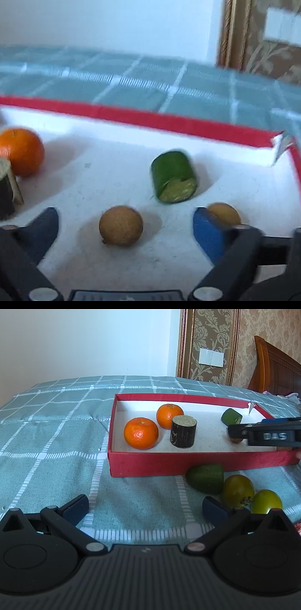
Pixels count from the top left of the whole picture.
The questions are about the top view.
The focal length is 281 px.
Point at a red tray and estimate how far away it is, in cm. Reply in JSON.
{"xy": [129, 116], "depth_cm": 26.4}
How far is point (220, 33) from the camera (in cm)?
67.8
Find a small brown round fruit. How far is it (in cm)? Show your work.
Position in the image: (120, 225)
Opposite edges: (98, 226), (143, 226)
Size in the image = 143 - 98 = 45 px
True size ≈ 2.8 cm
Depth = focal length * true size / size in the image = 281 * 2.8 / 45 = 17.5 cm
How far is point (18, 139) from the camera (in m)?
0.21
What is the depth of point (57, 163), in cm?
24.0
